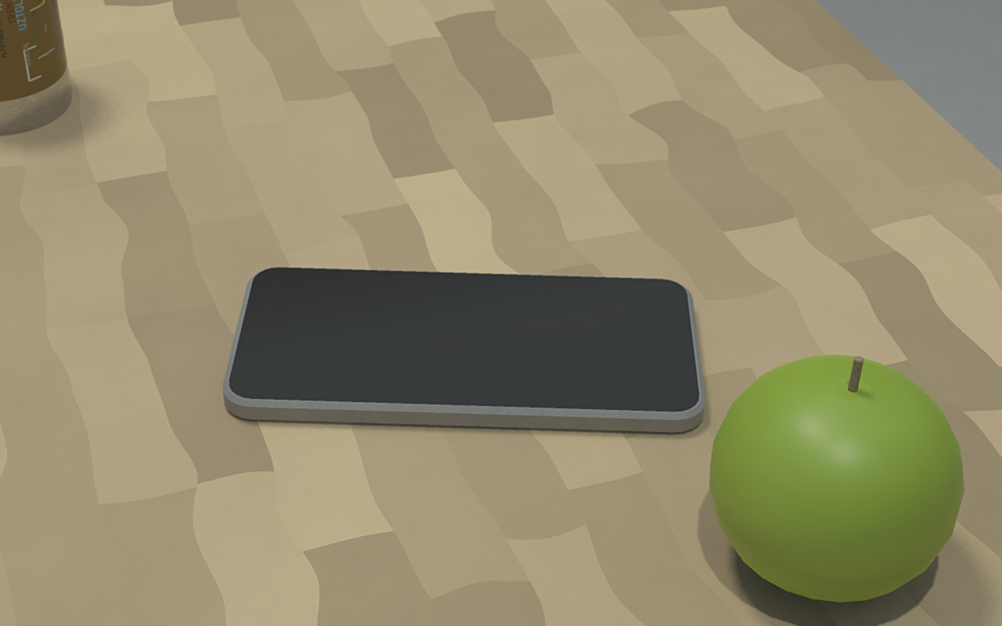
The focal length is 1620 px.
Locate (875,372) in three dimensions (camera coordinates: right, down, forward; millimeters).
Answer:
(99, 16, 427)

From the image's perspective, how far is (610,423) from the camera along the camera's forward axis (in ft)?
1.621

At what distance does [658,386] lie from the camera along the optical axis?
502 mm

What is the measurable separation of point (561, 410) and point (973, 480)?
12.5 centimetres

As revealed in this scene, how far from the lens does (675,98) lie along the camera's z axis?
66.0cm

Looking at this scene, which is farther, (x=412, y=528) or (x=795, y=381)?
(x=412, y=528)

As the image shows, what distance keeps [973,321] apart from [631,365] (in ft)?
0.410

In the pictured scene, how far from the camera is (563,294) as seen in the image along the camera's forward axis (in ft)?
1.768

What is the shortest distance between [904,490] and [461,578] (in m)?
0.123

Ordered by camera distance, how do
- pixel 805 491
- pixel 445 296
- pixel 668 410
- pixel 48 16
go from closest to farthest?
pixel 805 491 < pixel 668 410 < pixel 445 296 < pixel 48 16

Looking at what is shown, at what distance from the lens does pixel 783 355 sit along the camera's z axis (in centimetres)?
52.9

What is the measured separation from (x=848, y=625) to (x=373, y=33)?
1.196 feet

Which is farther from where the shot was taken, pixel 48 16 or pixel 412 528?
pixel 48 16

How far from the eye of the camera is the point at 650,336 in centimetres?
52.2

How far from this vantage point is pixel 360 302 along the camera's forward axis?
53.3 cm

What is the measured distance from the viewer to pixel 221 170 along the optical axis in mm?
609

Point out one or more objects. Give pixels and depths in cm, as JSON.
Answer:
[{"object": "phone", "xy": [466, 350], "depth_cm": 51.4}]

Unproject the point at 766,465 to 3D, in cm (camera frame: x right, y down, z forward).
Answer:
(6.8, 3.9, 41.4)
